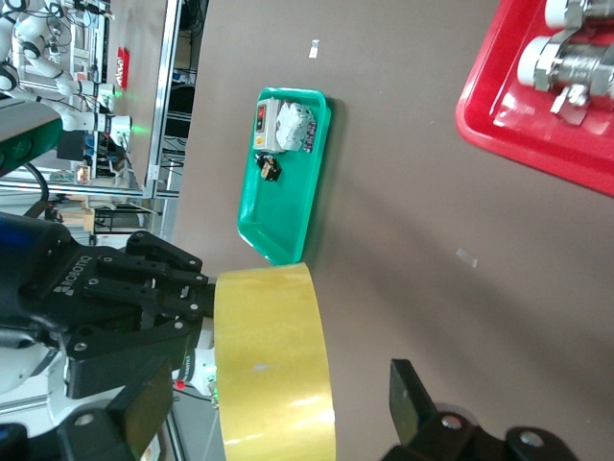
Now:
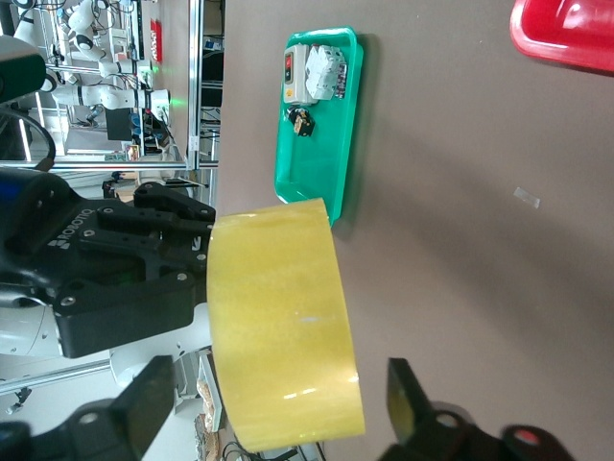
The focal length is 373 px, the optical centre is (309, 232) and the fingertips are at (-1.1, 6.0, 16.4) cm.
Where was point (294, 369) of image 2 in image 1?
[284, 411]
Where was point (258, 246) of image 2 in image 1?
[256, 306]
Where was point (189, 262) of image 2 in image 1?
[183, 311]
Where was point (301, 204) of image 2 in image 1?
[289, 269]
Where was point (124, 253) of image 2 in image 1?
[124, 301]
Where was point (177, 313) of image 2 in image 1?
[172, 358]
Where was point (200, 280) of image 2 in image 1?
[192, 328]
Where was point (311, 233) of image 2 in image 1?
[300, 297]
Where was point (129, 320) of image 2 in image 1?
[131, 364]
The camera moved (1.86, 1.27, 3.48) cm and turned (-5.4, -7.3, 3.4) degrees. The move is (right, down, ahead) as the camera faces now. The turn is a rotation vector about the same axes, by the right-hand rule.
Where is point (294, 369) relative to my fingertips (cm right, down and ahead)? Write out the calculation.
In image 1: (284, 411)
Lens distortion: small
Corrected for the turn = (284, 411) rotated by (5.4, 7.3, -3.4) degrees = (341, 369)
Parallax in x = 341 − 294 = 47 px
Pixels from centre = 341 − 309 = 32 px
Depth = (focal length × move right − pixels from centre × move ahead) / parallax = (373 × 1.86 − 32 × 3.48) / 47 = (693.78 − 111.36) / 47 = 582.42 / 47 = 12.4 cm
Right of the camera = (x − centre x) × depth / focal length = (294 − 309) × 12.4 / 373 = -0.5 cm
Down from the camera = (y − centre y) × depth / focal length = (369 − 232) × 12.4 / 373 = 4.6 cm
From the fingertips = (right, down, depth) − fingertips = (-0.5, 4.6, 12.4) − (-1.1, 6.0, 16.4) = (0.6, -1.4, -4.0) cm
Would the fingertips close on that exact spot? no
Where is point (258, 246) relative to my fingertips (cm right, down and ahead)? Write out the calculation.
In image 1: (256, 306)
Lens distortion: small
Corrected for the turn = (256, 306) rotated by (5.4, 7.3, -3.4) degrees = (308, 271)
Parallax in x = 308 − 258 = 50 px
Pixels from centre = 308 − 309 = -1 px
Depth = (focal length × move right − pixels from centre × move ahead) / parallax = (373 × 1.86 − (-1) × 3.48) / 50 = (693.78 − (-3.48)) / 50 = 697.26 / 50 = 13.9 cm
Right of the camera = (x − centre x) × depth / focal length = (258 − 309) × 13.9 / 373 = -1.9 cm
Down from the camera = (y − centre y) × depth / focal length = (246 − 232) × 13.9 / 373 = 0.5 cm
From the fingertips = (right, down, depth) − fingertips = (-1.9, 0.5, 13.9) − (-1.1, 6.0, 16.4) = (-0.8, -5.5, -2.5) cm
Would the fingertips close on that exact spot? no
